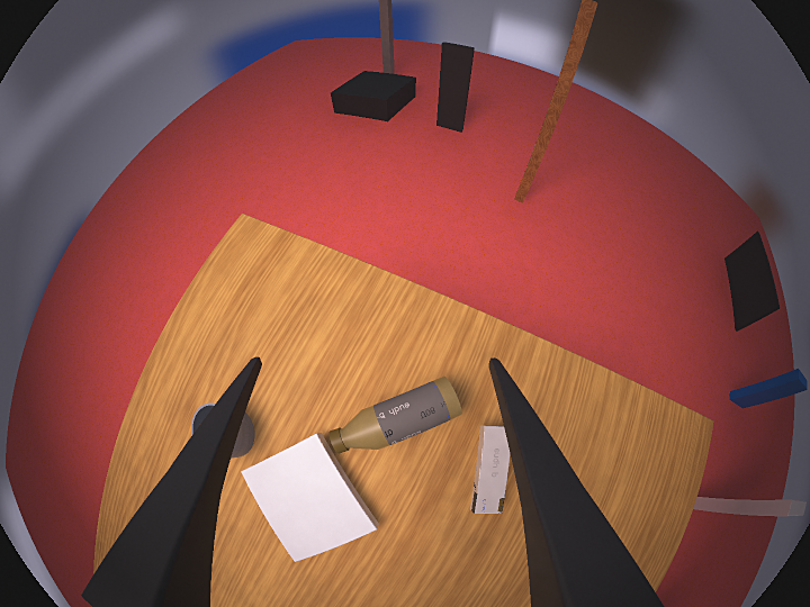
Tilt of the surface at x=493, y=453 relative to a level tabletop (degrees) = 0
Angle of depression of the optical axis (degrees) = 67
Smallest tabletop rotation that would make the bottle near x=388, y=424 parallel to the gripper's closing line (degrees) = 22
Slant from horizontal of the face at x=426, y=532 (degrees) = 0
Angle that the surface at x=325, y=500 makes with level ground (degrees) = 0
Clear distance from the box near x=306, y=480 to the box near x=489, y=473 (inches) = 4.6
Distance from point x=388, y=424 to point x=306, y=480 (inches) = 5.3
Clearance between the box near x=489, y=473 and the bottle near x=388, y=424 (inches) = 1.3
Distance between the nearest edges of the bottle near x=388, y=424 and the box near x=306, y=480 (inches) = 0.5
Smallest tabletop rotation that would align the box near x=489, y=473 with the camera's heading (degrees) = 9
